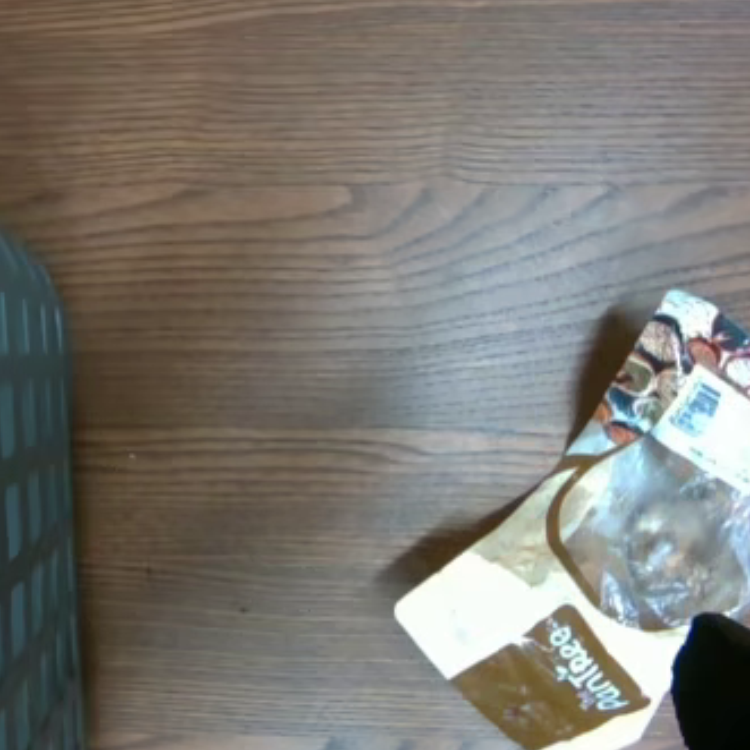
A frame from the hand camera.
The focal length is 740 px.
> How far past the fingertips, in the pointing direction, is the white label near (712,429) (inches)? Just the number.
8.2
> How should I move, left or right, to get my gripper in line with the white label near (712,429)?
right
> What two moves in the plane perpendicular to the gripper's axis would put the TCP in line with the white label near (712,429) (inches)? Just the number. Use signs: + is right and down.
[6.8, 3.4]
